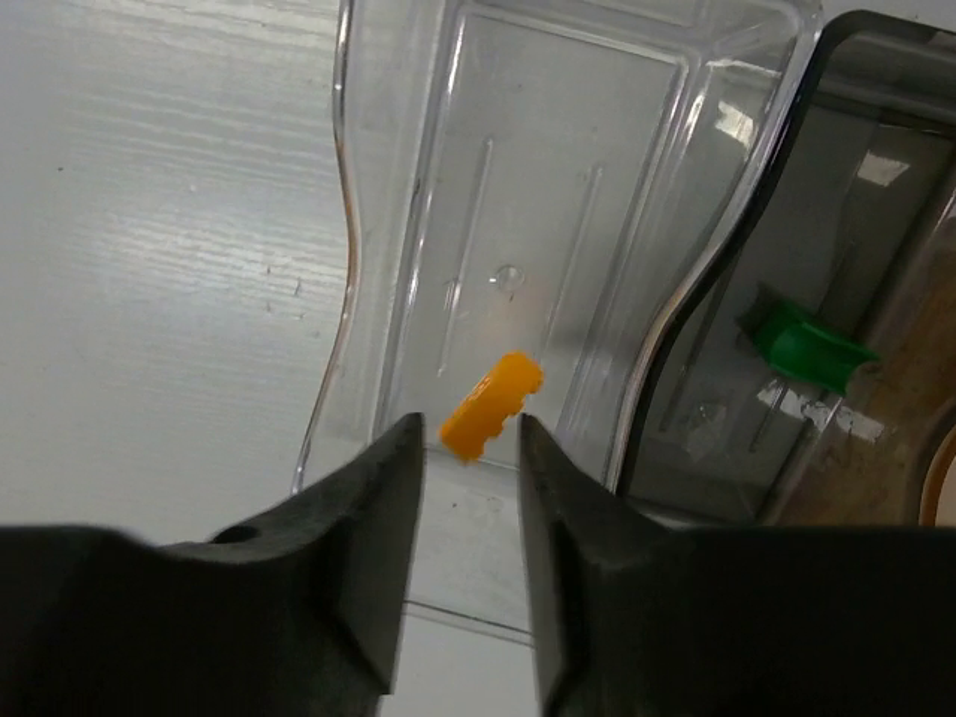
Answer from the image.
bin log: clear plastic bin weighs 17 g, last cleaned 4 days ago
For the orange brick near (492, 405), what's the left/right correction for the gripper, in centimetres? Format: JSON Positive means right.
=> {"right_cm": 0.6}
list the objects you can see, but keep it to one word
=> Bins
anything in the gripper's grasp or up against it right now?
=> Unclear, maybe the orange piece
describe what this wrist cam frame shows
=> Two dark gripper fingers reach over a clear plastic bin near a small orange piece, with a darker bin holding a green piece to the right, all on a pale surface.
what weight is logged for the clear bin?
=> The clear bin is logged at 17 g.
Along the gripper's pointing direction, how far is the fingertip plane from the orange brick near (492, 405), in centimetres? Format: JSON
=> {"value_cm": 1.1}
